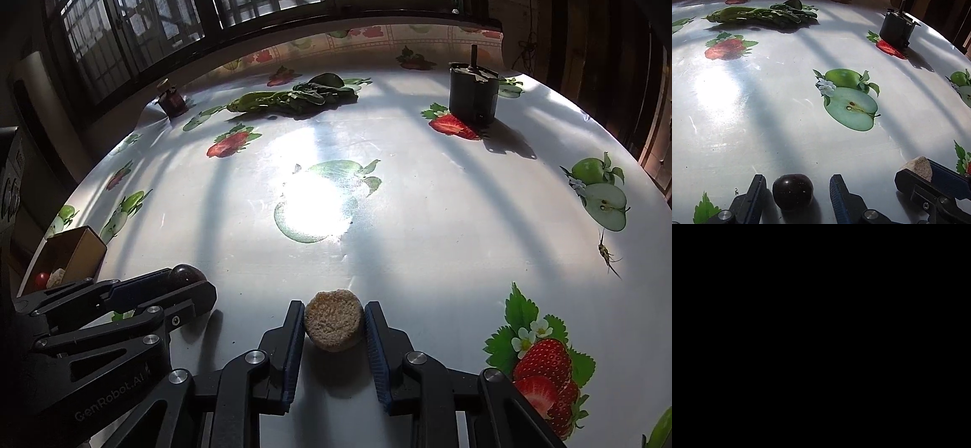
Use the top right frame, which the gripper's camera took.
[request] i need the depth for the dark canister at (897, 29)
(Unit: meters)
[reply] Approx. 0.258 m
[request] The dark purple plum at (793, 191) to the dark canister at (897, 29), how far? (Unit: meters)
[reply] Approx. 0.318 m
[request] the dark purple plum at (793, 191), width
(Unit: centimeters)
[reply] Approx. 2.5 cm
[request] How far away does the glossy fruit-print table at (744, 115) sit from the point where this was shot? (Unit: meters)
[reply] Approx. 0.161 m
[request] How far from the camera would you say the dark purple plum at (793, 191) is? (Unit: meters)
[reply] Approx. 0.106 m
